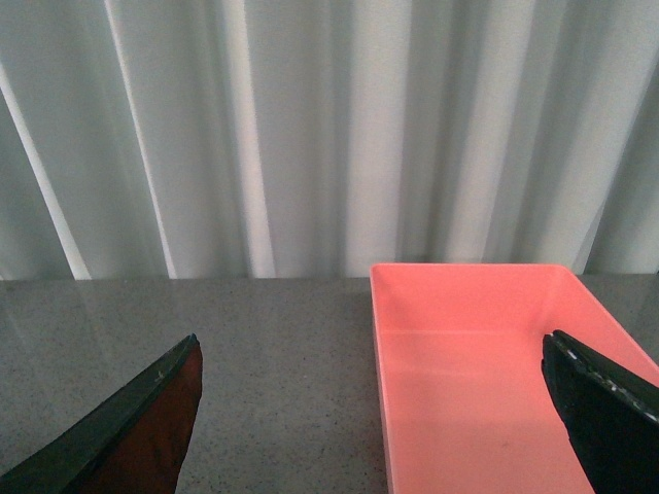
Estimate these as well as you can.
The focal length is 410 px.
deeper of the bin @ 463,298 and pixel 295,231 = Pixel 295,231.
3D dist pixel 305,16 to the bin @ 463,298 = 41.8 centimetres.
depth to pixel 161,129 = 56.5 centimetres.
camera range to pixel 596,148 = 56.3 centimetres.
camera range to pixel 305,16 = 51.8 centimetres.
